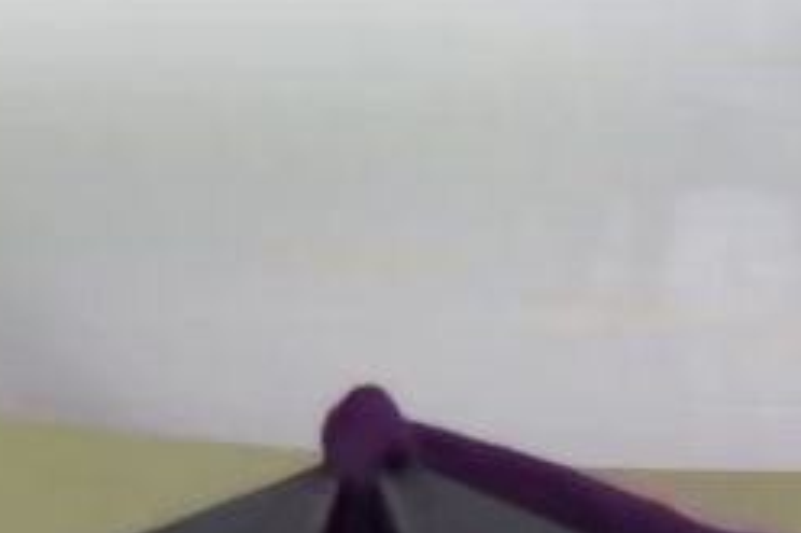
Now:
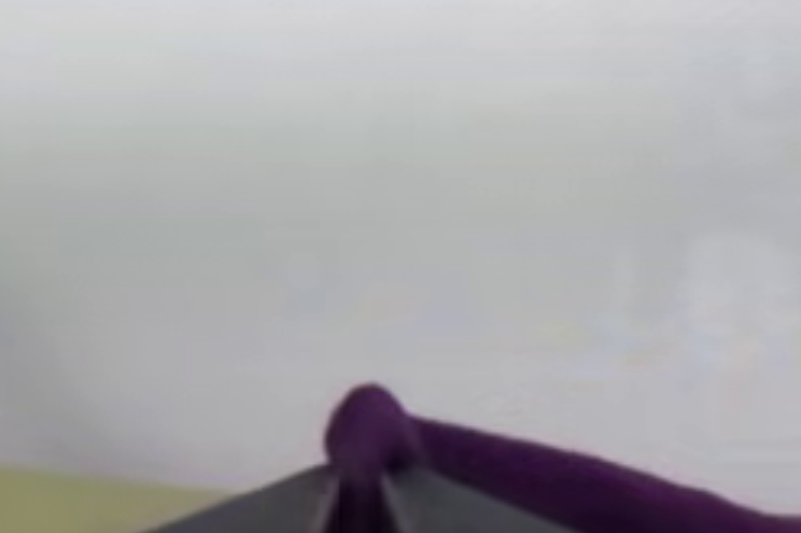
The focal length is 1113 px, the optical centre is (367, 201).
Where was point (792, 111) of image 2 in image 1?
[790, 59]
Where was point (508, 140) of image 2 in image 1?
[496, 84]
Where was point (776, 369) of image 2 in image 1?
[768, 325]
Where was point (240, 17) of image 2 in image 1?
out of view
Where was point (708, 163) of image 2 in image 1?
[702, 111]
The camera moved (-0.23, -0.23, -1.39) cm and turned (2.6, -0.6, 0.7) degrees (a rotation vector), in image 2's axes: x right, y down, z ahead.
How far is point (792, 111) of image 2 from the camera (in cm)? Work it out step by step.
Match in image 1: (790, 59)
Lens distortion: too large to triangulate
Depth ≈ 42.9 cm
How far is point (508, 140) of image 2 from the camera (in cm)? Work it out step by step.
Match in image 1: (496, 84)
Lens distortion: small
With the camera's turn undone = (496, 84) rotated by (-2.6, 0.6, -0.7) degrees = (506, 133)
Disparity in y = 133 - 140 = -7 px, too small to triangulate
Depth ≈ 48.6 cm
